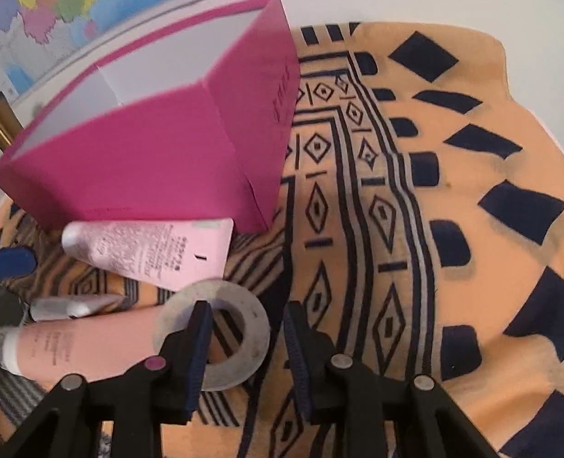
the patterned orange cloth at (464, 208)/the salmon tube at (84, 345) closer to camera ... the salmon tube
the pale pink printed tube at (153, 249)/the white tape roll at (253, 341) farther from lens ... the pale pink printed tube
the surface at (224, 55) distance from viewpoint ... 11 cm
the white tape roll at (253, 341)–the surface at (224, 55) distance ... 13 cm
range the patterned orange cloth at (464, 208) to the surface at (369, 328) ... 10 cm
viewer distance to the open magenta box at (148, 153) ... 13 cm
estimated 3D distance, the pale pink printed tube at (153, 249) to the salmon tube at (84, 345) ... 8 cm
